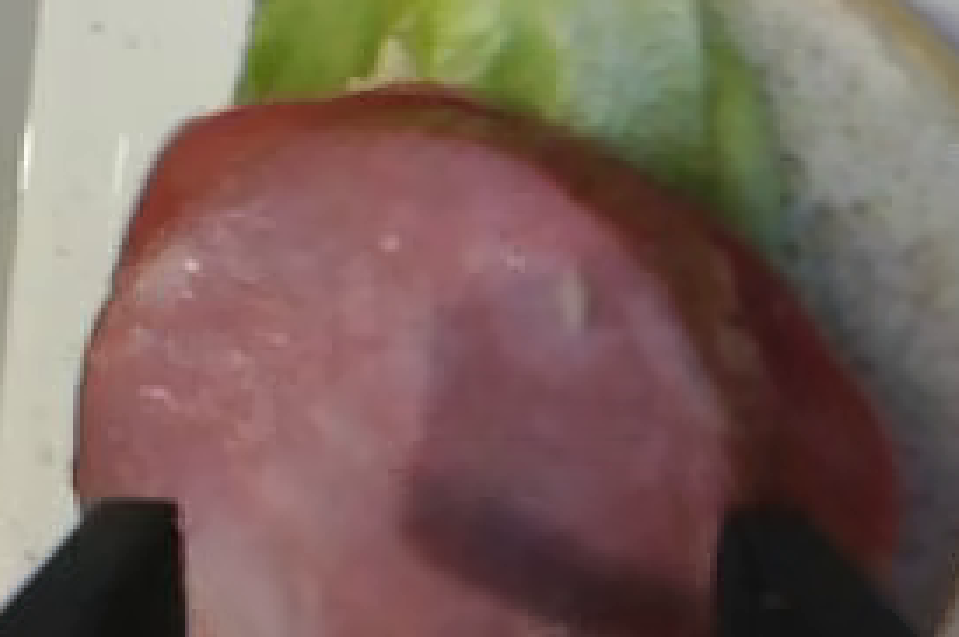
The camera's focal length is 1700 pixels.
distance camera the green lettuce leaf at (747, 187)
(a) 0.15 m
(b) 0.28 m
(a) 0.15 m
